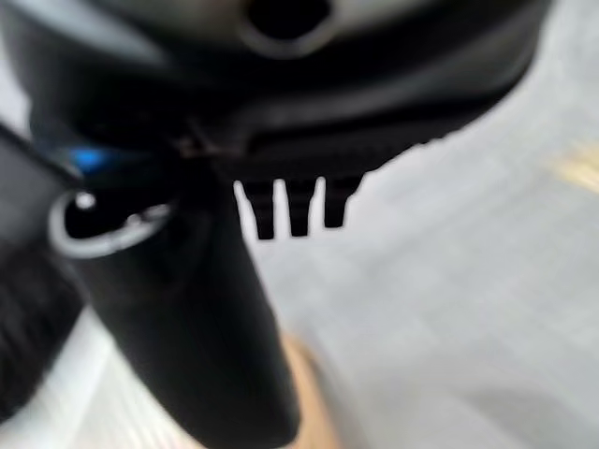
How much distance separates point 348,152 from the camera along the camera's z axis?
6.2 cm

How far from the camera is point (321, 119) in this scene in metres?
0.05

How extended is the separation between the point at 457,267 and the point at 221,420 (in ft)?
2.27

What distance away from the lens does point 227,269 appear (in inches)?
2.65

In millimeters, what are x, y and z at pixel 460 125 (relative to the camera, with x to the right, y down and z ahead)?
(34, -23, 59)

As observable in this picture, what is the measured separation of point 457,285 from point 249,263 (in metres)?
0.67

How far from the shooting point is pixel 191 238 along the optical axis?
6.0 centimetres

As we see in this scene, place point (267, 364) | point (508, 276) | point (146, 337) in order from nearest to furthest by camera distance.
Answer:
point (146, 337) → point (267, 364) → point (508, 276)

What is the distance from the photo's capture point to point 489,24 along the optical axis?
43mm

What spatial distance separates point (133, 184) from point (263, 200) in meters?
0.05

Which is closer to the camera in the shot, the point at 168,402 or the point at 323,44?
the point at 323,44

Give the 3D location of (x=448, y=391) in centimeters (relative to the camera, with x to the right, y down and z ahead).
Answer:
(27.5, 28.7, 51.7)

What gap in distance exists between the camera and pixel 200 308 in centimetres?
6.5

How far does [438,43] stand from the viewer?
0.04m

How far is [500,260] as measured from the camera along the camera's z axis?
60.9cm

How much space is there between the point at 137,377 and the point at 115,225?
0.134 feet

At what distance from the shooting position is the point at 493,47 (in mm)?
46

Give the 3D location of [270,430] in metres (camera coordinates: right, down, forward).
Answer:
(-0.009, 0.065, 0.095)

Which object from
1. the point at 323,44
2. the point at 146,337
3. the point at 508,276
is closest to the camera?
the point at 323,44

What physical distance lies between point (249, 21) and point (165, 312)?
58mm

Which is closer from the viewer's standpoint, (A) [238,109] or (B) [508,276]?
(A) [238,109]

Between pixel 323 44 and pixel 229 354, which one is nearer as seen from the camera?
pixel 323 44

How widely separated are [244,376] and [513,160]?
3.011 feet
